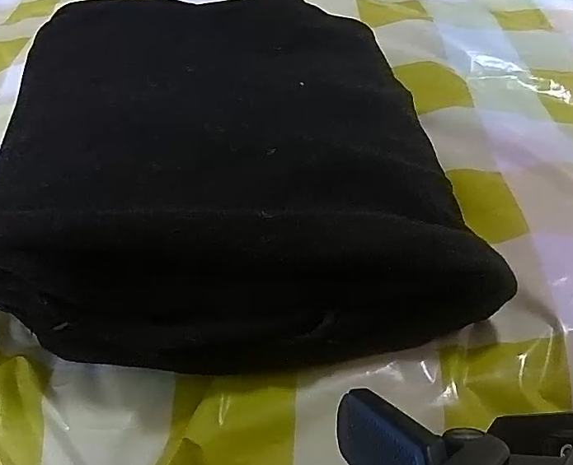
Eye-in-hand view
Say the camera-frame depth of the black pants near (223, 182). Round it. 23 cm.
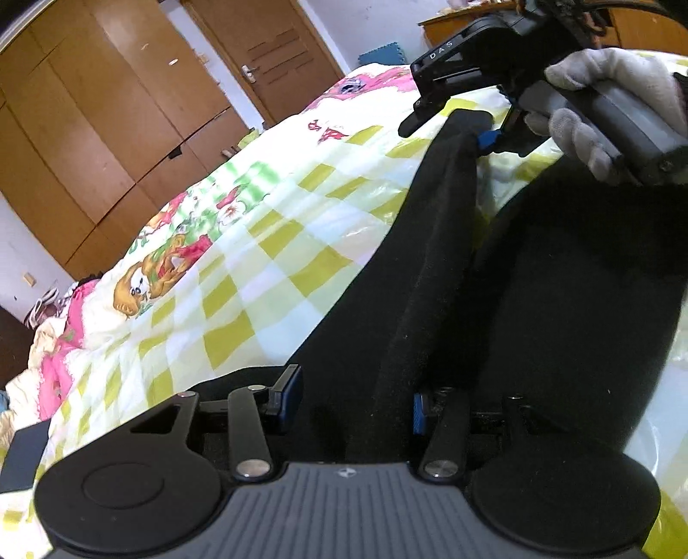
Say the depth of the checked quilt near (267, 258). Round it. 38 cm.
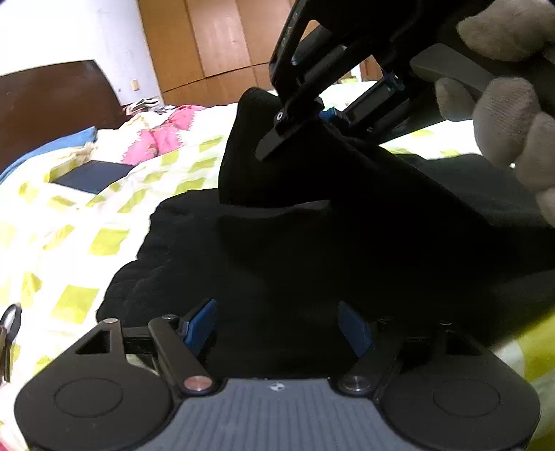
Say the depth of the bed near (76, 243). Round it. 32 cm.
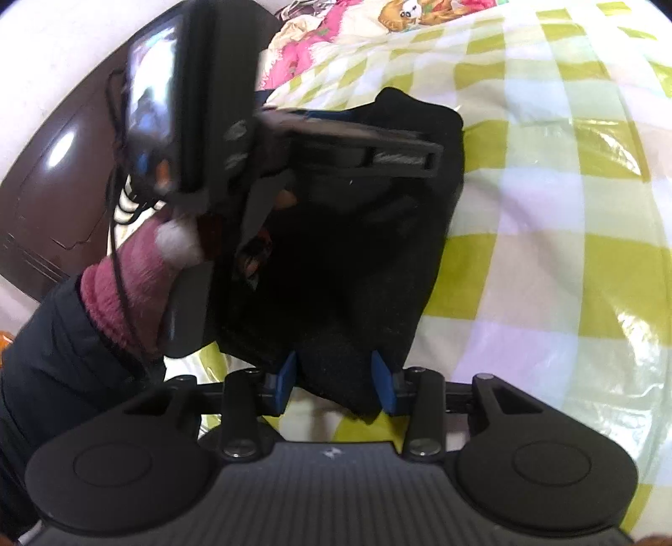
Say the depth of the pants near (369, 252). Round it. 19 cm.
